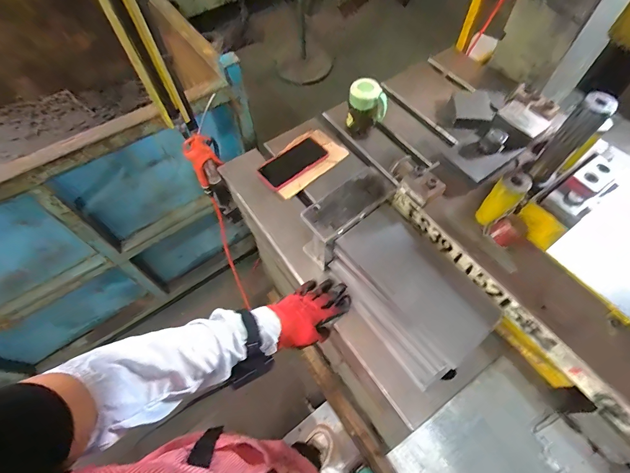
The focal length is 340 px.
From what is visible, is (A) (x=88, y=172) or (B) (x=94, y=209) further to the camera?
(B) (x=94, y=209)

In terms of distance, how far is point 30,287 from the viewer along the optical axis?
107.7cm

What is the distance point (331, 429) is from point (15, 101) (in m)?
1.985

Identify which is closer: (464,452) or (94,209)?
(464,452)

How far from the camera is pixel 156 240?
123.7 centimetres

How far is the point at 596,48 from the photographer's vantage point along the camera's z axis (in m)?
0.905

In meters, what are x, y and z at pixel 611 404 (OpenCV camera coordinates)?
(0.393, 0.223, 0.445)

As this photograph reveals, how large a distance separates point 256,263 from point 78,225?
34.88 inches

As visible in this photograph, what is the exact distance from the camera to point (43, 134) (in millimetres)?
1483

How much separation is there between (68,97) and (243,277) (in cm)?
126.1

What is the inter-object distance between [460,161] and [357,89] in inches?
11.31

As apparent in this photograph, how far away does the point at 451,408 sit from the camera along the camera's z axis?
1.780ft

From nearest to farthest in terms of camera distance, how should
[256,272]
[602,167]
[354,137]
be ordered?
[602,167]
[354,137]
[256,272]

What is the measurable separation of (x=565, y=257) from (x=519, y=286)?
0.309 feet

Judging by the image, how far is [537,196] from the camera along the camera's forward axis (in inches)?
19.84

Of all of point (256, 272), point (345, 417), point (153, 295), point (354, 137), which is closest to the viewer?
point (354, 137)

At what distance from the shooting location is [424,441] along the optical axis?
0.521 m

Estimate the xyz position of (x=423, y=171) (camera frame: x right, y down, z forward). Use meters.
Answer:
(0.183, -0.109, 0.565)

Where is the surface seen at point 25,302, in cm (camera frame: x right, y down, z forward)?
(-94.5, 21.5, 109.4)

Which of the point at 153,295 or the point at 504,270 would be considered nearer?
the point at 504,270

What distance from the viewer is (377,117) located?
2.592ft

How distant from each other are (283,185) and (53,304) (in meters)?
0.985

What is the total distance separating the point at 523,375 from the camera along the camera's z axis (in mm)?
559
